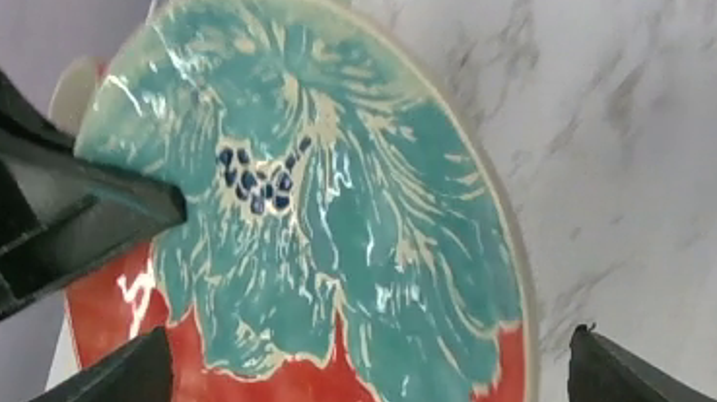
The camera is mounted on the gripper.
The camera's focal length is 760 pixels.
**I need to line up with the top plate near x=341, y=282. How far sideways in cm?**
left: 1.0 cm

**How far forward must the end effector still travel before its fingertips draw level with the top plate in cm?**
roughly 6.9 cm

